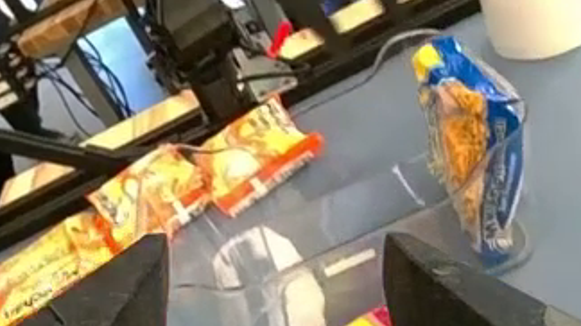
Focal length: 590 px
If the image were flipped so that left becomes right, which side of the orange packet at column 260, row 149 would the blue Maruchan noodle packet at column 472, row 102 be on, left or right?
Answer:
Left.
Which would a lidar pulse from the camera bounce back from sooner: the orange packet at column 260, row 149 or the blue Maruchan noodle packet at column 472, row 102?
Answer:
The blue Maruchan noodle packet.
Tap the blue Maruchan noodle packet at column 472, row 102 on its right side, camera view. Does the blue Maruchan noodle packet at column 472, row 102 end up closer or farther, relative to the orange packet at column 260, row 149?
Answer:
Closer.
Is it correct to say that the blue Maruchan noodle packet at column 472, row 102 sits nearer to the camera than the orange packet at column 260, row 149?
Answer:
Yes.
